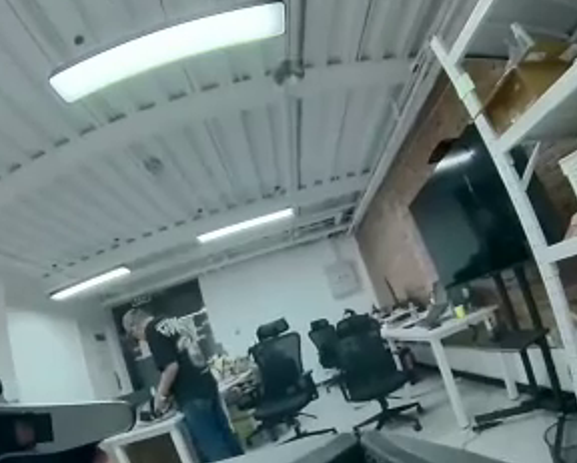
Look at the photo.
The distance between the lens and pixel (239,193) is 3.93 meters.
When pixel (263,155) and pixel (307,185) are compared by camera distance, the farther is pixel (307,185).
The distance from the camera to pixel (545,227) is 0.91 meters.
